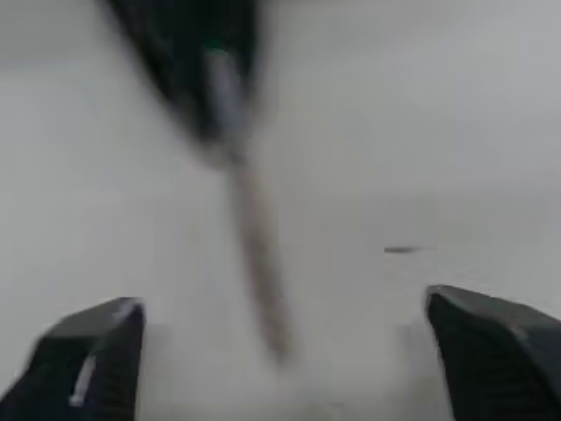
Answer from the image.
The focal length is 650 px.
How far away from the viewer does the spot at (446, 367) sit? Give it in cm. It's about 10.6 cm away.
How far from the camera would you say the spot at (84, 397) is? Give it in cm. Roughly 6.7 cm.
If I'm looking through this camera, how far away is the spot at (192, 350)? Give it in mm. I'd say 110 mm.
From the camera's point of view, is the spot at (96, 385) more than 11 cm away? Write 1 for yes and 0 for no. 0
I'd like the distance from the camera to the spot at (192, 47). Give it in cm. It's roughly 12.5 cm from the lens.
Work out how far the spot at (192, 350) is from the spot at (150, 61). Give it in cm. Close to 5.8 cm.
